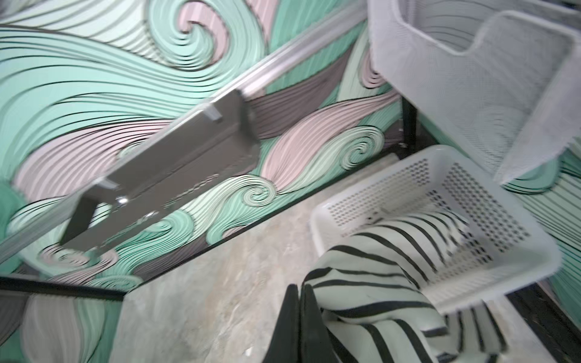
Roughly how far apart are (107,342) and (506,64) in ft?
4.049

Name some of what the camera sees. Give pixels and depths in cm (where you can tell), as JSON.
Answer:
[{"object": "striped cloth", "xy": [371, 283]}, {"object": "basket", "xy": [408, 185], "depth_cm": 50.6}]

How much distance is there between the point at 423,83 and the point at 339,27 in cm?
19.0

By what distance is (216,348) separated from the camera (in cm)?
54.8

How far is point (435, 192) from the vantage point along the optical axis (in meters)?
0.504

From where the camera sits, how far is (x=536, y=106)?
165mm

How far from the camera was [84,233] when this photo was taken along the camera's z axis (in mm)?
352

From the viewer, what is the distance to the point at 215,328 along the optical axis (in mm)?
578

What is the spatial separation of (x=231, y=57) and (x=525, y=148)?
414 mm

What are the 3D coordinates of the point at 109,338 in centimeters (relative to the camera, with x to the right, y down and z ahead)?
(-70.3, 55.5, 75.6)

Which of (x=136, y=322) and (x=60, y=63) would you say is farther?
(x=136, y=322)

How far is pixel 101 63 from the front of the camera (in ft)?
1.071

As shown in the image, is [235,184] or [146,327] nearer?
[235,184]

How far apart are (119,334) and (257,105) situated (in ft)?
2.970

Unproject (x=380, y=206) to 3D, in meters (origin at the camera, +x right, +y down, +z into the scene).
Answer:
(0.211, 0.067, 0.527)

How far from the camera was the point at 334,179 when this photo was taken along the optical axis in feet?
2.215

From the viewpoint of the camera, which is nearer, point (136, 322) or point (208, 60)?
point (208, 60)

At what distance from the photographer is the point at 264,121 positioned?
18.60 inches
